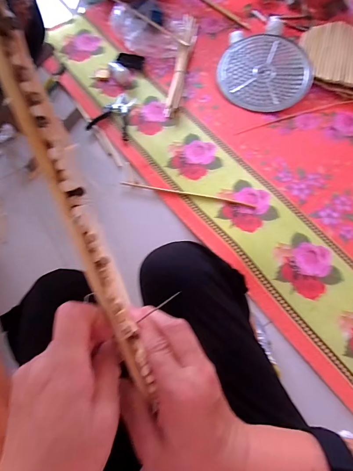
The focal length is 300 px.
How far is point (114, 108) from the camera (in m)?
0.986
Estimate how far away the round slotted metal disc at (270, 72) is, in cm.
104.4
